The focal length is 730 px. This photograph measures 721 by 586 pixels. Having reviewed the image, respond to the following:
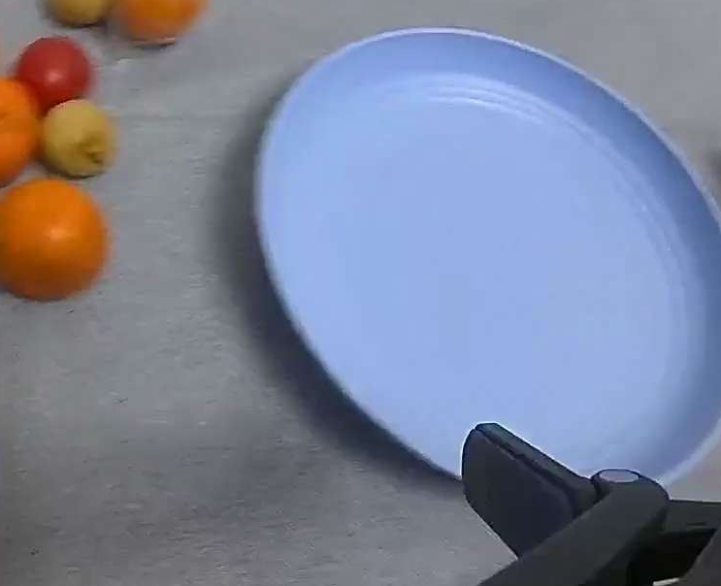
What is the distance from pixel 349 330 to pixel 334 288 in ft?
0.050

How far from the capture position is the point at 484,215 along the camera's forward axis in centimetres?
27.6

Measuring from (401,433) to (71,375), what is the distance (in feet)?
0.329

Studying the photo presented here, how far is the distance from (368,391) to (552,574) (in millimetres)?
143

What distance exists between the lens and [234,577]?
191mm

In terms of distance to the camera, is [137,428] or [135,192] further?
[135,192]

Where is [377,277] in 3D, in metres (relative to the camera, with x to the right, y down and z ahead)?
(0.006, -0.005, 0.249)

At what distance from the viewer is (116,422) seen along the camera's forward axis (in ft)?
0.666

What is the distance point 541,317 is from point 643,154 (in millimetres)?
99

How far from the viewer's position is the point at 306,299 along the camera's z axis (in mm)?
227

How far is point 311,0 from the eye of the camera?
316mm

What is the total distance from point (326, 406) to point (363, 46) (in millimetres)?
138

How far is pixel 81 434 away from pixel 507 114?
0.685ft

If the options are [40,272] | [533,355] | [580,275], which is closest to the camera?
[40,272]

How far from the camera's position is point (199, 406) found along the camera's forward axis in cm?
21.3

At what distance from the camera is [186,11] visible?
0.872 feet

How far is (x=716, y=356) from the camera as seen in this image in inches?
10.68

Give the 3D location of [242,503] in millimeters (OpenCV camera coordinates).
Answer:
(-33, 61, 203)

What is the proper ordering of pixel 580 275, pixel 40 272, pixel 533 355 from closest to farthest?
pixel 40 272
pixel 533 355
pixel 580 275

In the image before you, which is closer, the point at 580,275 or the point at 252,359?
the point at 252,359

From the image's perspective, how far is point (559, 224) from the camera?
28.5 cm

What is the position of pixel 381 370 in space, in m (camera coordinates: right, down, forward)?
(0.007, 0.025, 0.232)

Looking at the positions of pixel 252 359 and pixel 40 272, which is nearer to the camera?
pixel 40 272
